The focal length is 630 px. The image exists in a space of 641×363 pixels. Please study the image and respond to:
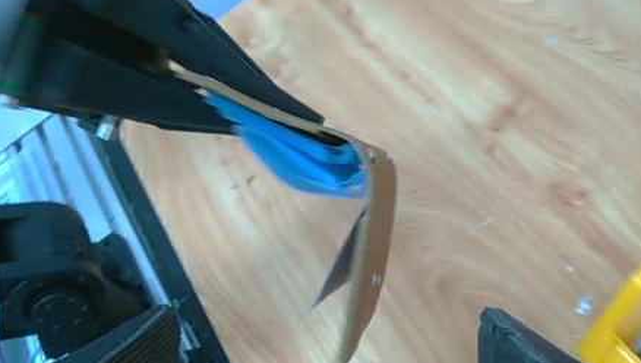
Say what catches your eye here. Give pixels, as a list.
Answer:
- holder (368, 246)

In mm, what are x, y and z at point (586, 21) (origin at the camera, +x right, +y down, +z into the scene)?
(217, -130, 516)

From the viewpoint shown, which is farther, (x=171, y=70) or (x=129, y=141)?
(x=129, y=141)

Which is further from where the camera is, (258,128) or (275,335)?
(275,335)

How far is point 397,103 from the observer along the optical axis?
0.542 metres

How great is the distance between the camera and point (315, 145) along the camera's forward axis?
0.252m

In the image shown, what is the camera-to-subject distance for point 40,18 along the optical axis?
0.210m

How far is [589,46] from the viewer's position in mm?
501

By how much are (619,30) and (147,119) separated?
404 mm

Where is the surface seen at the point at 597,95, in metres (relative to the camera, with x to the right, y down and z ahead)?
(0.211, -0.065, 0.475)

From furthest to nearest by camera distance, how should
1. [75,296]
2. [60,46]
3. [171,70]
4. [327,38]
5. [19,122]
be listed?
[19,122], [327,38], [75,296], [171,70], [60,46]

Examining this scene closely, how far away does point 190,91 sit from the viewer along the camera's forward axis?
256 millimetres

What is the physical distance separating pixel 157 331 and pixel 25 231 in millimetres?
320

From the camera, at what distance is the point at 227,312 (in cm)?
49.2

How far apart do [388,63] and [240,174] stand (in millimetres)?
164

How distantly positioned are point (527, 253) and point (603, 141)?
104 millimetres

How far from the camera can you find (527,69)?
0.511m

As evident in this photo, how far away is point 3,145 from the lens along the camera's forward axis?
707mm
